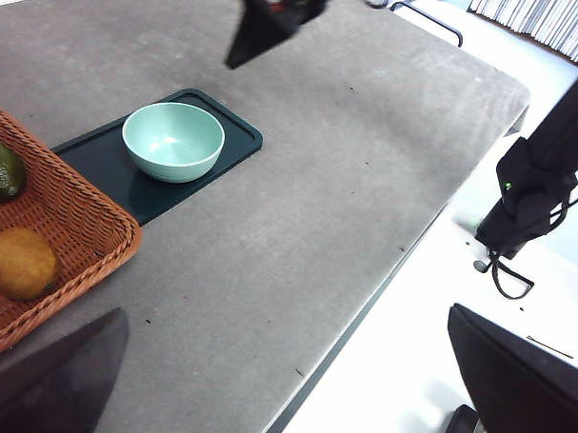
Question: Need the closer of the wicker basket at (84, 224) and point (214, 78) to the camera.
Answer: The wicker basket at (84, 224) is nearer.

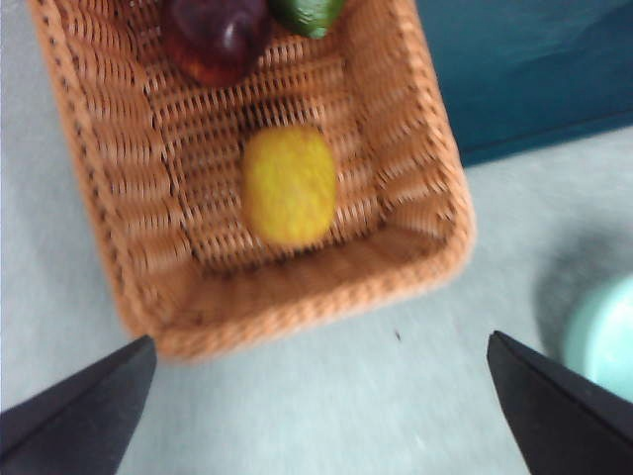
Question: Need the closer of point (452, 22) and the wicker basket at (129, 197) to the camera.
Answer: The wicker basket at (129, 197) is nearer.

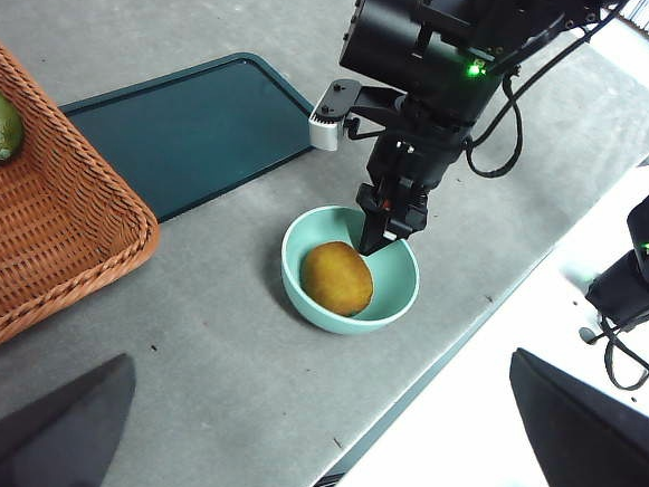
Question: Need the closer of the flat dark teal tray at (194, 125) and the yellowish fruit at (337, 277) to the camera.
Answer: The yellowish fruit is nearer.

